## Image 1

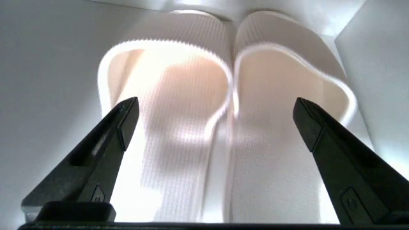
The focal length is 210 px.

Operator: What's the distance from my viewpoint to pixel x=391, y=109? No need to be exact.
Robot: Roughly 19 centimetres.
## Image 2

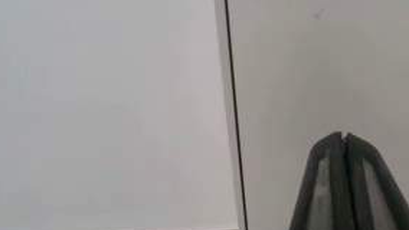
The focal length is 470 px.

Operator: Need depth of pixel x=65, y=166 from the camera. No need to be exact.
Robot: Roughly 87 centimetres.
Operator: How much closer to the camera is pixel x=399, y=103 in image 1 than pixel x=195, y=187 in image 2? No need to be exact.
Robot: 71 centimetres.
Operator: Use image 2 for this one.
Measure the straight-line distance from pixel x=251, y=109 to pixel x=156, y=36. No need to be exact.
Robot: Roughly 30 centimetres.
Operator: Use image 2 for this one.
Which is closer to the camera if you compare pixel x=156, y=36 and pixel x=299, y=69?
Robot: Pixel x=299, y=69.
